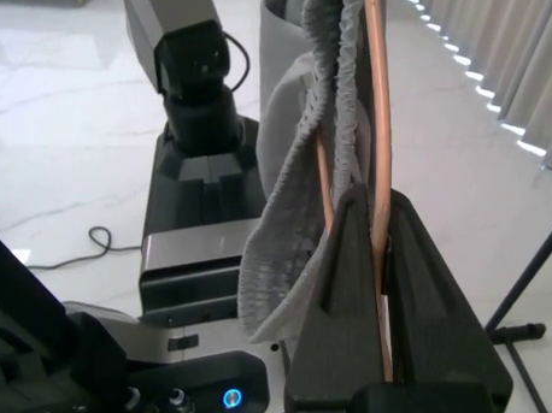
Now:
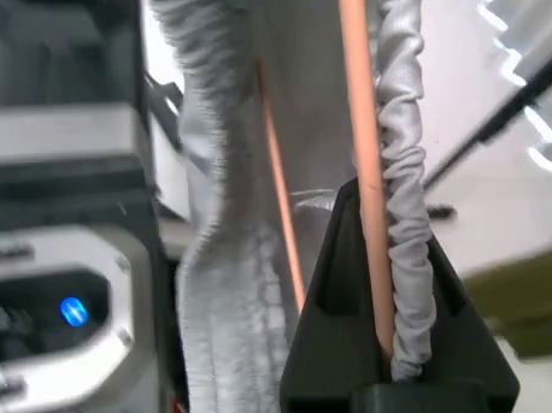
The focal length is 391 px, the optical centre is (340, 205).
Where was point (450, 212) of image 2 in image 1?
[538, 328]
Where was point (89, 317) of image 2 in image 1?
[244, 402]
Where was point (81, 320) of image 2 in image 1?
[238, 408]
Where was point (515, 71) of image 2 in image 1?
out of view
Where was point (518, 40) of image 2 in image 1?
out of view
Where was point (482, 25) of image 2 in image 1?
[524, 153]
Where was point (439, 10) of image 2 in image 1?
[481, 146]
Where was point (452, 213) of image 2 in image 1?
[541, 329]
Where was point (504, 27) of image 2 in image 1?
[543, 152]
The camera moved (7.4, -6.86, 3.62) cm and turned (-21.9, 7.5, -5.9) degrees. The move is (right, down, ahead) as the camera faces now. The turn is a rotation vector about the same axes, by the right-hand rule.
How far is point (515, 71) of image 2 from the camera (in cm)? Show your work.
Match in image 1: out of view, so can't triangulate
Depth by eye ≈ 160.1 cm
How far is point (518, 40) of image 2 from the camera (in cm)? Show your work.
Match in image 1: out of view, so can't triangulate
Depth by eye ≈ 158.6 cm
